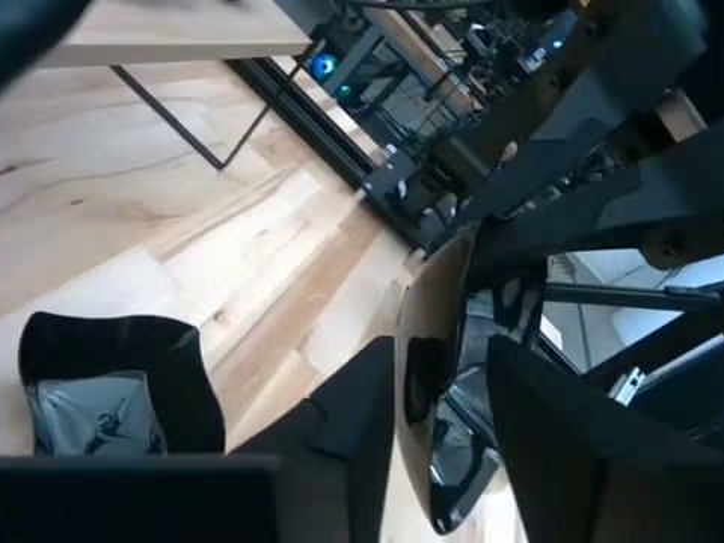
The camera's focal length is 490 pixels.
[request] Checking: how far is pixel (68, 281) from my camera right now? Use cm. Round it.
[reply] 30
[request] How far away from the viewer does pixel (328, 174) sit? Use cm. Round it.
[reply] 62
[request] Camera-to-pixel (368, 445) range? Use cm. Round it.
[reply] 7
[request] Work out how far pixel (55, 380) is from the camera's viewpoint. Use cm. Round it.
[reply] 26
